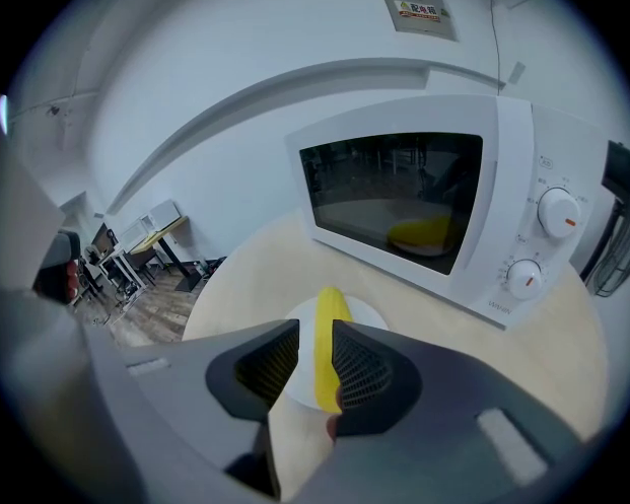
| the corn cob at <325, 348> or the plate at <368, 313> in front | The corn cob. |
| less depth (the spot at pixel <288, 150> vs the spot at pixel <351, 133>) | The spot at pixel <351, 133>. |
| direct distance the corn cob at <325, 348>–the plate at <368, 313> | 82 mm. |
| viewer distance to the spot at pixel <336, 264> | 314 mm. |
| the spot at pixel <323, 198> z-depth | 281 mm. |
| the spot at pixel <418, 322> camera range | 177 mm. |
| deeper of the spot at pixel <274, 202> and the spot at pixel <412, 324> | The spot at pixel <274, 202>. |
